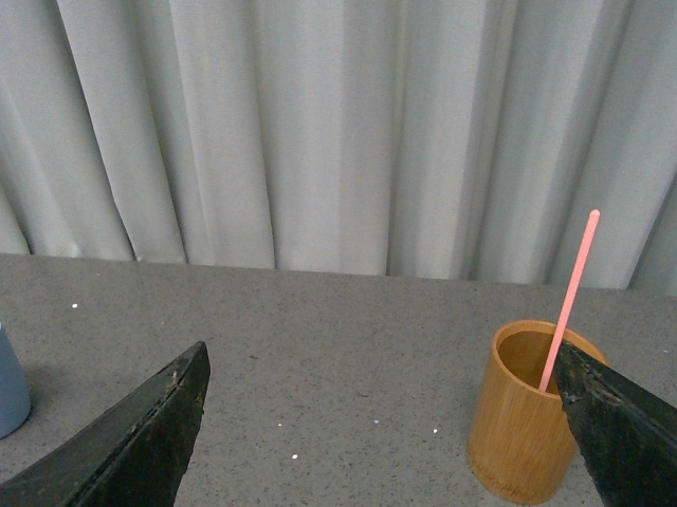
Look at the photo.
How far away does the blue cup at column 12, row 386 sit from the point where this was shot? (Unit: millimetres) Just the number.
391
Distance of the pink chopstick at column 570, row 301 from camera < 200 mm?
no
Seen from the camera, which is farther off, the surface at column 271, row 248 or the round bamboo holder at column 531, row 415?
surface at column 271, row 248
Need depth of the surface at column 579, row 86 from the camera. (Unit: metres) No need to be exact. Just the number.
0.48
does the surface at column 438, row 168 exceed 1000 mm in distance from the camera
no
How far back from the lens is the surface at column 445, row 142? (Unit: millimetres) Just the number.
533
